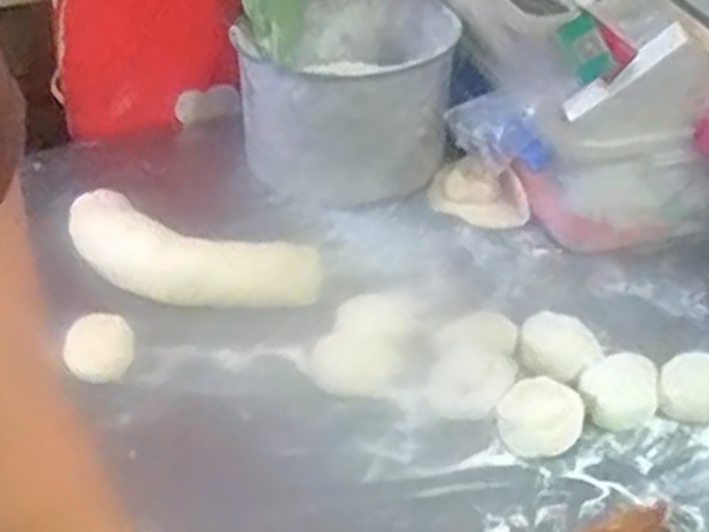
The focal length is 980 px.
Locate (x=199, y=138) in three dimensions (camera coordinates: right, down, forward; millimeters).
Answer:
(-171, -141, 1073)

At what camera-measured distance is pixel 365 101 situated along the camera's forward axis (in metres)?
0.878

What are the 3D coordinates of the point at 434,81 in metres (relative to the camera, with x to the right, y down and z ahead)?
(0.074, -0.173, 0.923)

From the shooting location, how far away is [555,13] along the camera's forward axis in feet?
2.470

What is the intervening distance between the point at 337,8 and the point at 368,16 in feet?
0.141

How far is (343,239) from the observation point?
0.929m

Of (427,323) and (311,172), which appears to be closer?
(427,323)

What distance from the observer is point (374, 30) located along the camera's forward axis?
3.341ft

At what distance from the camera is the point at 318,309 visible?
2.653ft

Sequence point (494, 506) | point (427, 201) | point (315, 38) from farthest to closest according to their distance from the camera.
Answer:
point (315, 38) > point (427, 201) > point (494, 506)

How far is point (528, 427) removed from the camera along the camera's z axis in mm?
687

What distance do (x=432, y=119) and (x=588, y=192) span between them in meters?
0.157

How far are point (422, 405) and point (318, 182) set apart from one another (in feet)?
0.983

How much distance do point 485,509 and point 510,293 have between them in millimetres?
238

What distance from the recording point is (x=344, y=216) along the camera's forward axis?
3.115 ft

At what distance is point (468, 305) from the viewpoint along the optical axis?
0.814 meters

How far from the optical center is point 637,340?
776mm

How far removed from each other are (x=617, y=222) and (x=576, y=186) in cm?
5.3

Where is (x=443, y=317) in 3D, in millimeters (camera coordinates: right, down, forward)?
(70, 41, 798)

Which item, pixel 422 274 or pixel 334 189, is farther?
pixel 334 189

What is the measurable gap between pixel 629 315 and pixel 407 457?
23.9 centimetres

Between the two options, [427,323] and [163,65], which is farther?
[163,65]

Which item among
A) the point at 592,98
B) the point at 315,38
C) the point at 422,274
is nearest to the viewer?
the point at 592,98
